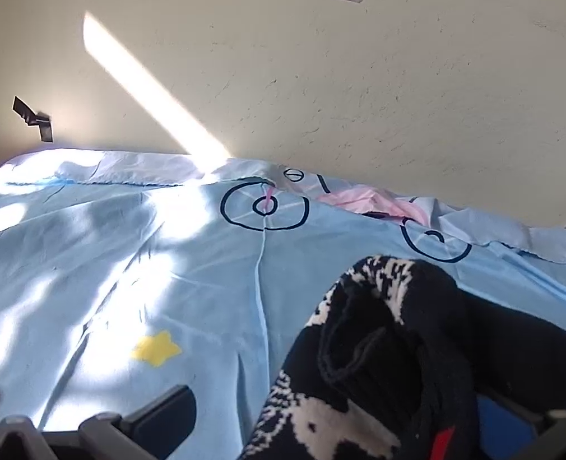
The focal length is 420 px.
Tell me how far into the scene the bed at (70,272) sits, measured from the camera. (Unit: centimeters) 27.1 cm.
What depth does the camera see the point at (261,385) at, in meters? 0.205 m.
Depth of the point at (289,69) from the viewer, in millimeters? 407 mm.
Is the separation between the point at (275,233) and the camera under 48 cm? Yes.
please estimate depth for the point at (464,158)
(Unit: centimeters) 42.8 cm.
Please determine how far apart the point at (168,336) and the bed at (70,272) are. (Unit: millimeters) 102 mm.
